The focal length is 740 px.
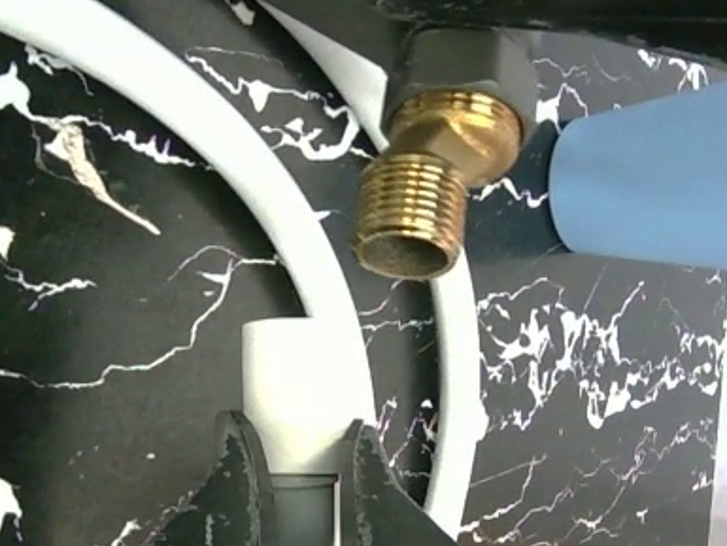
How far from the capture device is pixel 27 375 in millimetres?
156

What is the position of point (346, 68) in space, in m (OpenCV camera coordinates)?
(-0.005, -0.058, 0.217)

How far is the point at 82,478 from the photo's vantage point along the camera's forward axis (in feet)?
0.54

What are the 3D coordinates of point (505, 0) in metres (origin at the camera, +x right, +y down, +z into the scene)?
(0.024, -0.047, 0.132)

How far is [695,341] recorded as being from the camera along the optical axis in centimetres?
48.3

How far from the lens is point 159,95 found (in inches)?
6.61

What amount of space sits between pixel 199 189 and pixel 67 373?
57 millimetres

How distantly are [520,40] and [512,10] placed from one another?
11 millimetres

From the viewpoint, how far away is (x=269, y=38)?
20.7cm

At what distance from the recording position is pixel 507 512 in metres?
0.31

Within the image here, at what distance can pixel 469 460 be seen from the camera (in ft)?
0.87

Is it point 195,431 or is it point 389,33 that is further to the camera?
point 195,431

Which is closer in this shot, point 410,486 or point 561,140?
point 410,486

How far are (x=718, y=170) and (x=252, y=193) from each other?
0.583 ft

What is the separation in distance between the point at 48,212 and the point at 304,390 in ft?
0.24

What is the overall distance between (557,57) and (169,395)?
234 mm

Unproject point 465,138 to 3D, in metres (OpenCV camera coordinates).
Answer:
(0.018, -0.024, 0.137)

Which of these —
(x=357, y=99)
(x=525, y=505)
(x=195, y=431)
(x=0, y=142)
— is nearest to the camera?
(x=0, y=142)

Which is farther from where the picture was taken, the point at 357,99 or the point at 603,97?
the point at 603,97

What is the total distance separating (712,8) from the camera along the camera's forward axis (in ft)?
0.40

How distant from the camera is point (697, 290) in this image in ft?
1.58

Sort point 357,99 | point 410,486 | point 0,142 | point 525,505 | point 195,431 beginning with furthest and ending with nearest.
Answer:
point 525,505 > point 410,486 > point 357,99 > point 195,431 > point 0,142

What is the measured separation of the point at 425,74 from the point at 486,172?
2.1 centimetres
